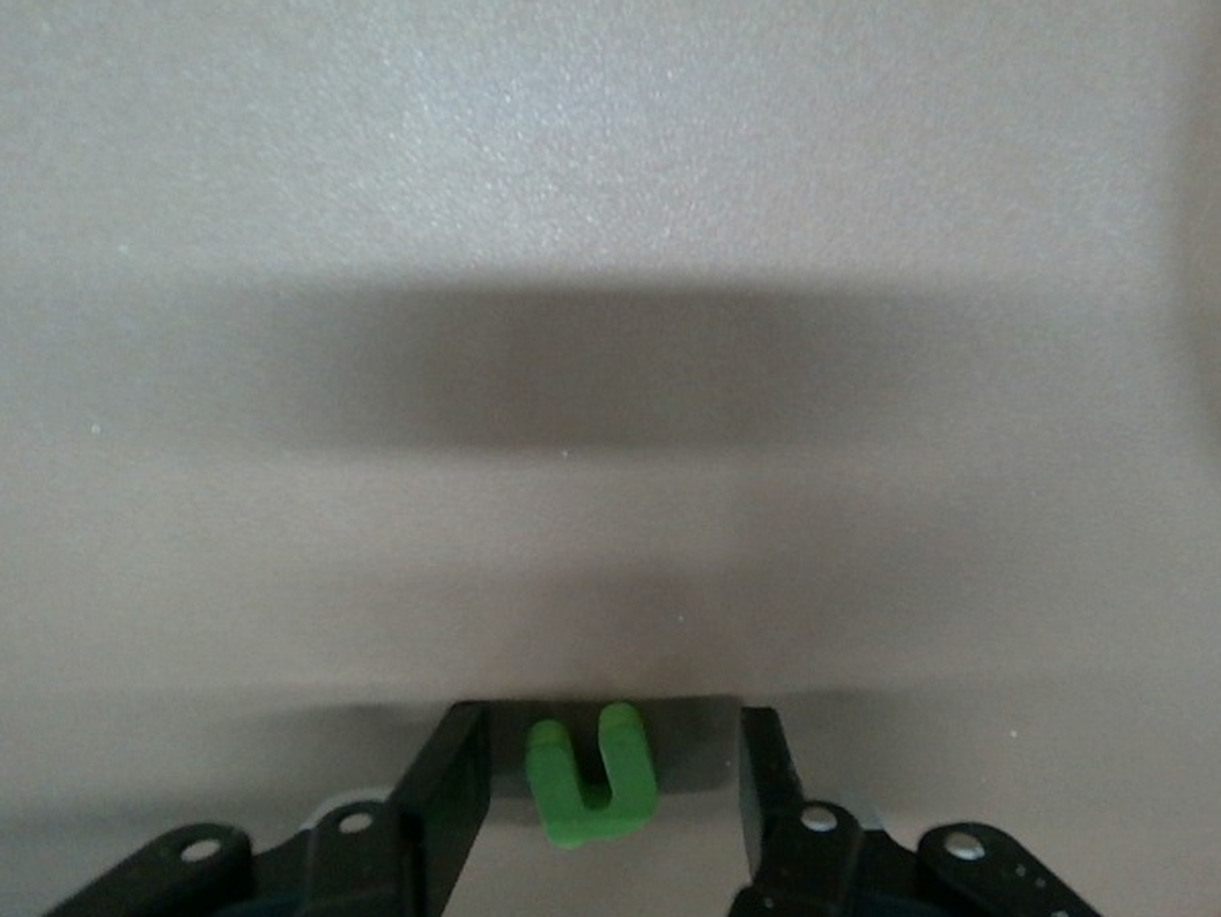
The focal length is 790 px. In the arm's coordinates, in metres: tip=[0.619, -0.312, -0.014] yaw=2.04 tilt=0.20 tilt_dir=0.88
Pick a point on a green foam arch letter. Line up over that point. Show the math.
Green foam arch letter: at (593, 817)
Spot straight below the gripper: (610, 747)
Gap right in the picture ≈ -0.003 m
Gap up in the picture ≈ -0.002 m
Picture right, in the arm's axes = (cos(yaw), sin(yaw)) = (cos(2.04), sin(2.04)) = (-0.452, 0.892)
Picture up, in the arm's axes = (-sin(yaw), cos(yaw)) = (-0.892, -0.452)
Move = gap right * picture right + gap up * picture up = -0.003 * (-0.452, 0.892) + (-0.002) * (-0.892, -0.452) = (0.003, -0.002) m
Target = tip + move = (0.619, -0.312) + (0.003, -0.002) = (0.622, -0.314) m
Length of the move = sqrt(0.003^2 + (-0.002)^2) = 0.004 m
Lined up to begin with (within 0.02 m)? 0.004 < 0.02, so yes
